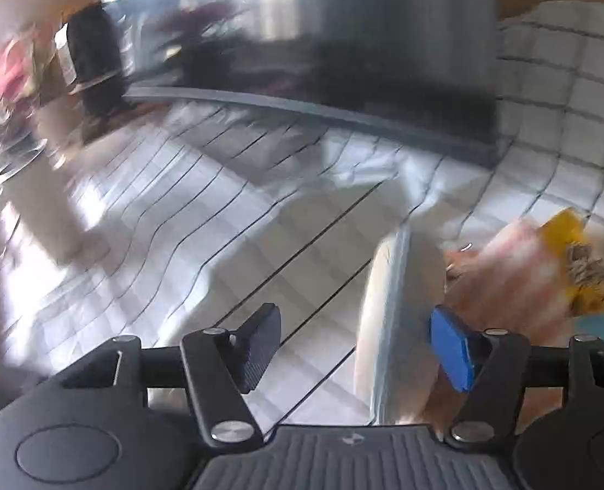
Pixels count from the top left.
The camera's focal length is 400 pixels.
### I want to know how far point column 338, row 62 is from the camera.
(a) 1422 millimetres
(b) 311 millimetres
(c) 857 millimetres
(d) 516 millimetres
(b) 311 millimetres

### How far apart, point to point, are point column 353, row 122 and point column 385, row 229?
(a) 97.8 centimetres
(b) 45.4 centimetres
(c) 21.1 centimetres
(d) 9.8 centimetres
(d) 9.8 centimetres

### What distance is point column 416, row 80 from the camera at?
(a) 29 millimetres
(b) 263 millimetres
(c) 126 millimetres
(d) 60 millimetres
(b) 263 millimetres

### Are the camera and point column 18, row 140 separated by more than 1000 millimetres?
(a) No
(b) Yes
(a) No

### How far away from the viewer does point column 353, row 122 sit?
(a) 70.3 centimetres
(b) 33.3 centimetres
(b) 33.3 centimetres

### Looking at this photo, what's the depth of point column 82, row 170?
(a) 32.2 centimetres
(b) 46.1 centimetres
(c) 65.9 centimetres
(c) 65.9 centimetres

